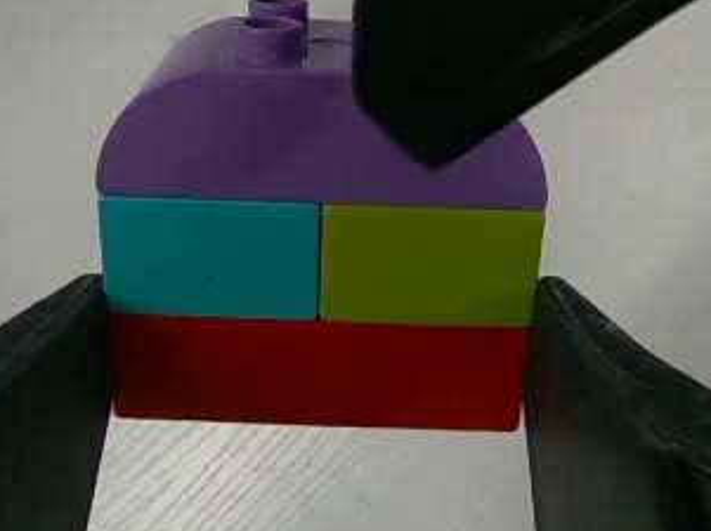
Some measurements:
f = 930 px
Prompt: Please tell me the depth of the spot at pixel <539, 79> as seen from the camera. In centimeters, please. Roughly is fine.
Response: 8 cm.

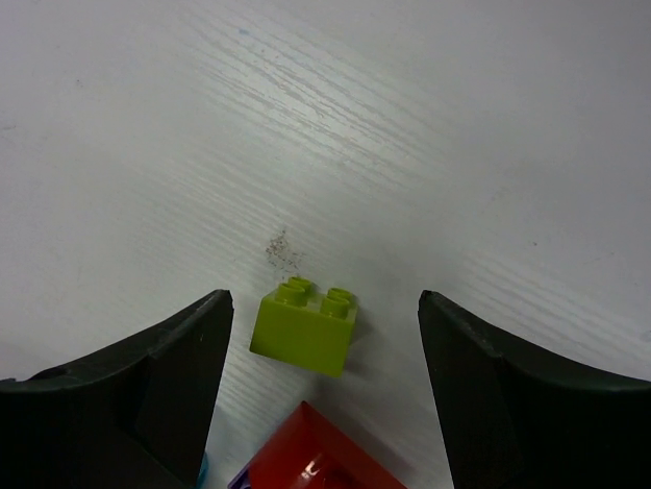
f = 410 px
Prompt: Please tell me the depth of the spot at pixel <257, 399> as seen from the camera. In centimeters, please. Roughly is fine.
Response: 17 cm.

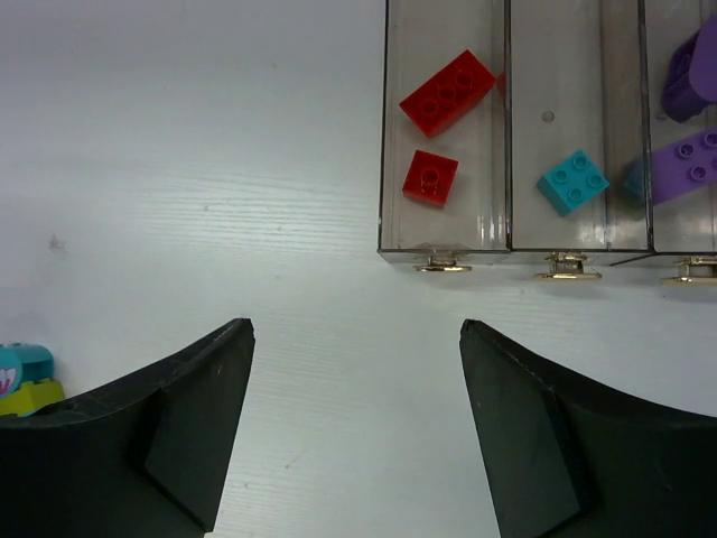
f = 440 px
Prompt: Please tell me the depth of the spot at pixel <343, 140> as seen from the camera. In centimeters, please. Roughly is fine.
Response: 35 cm.

